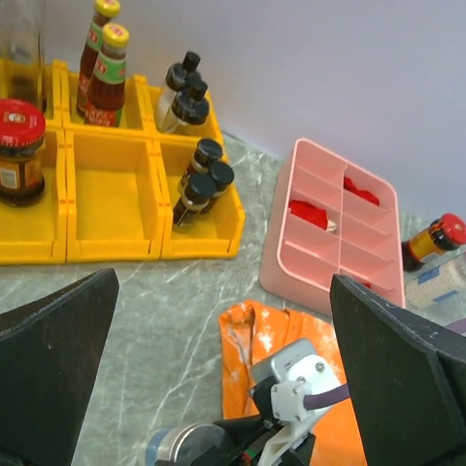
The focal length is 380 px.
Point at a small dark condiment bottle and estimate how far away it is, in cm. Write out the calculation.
Pixel: (448, 233)
Edges: (425, 229), (439, 254)
Apparent span = √((439 − 425)² + (254 − 229)²) = 29 px
Actual span ≈ 5.4 cm
Depth = focal length × actual span / apparent span = 380 × 5.4 / 29 = 70.8 cm
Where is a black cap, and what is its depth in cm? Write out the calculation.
Pixel: (199, 188)
Edges: (189, 177), (210, 198)
Apparent span = √((210 − 189)² + (198 − 177)²) = 30 px
Actual span ≈ 4.1 cm
Depth = focal length × actual span / apparent span = 380 × 4.1 / 30 = 51.9 cm
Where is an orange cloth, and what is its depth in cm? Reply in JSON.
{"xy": [255, 330], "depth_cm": 51.4}
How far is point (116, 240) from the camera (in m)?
0.497
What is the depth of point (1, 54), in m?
0.471
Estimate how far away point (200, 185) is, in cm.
52.0
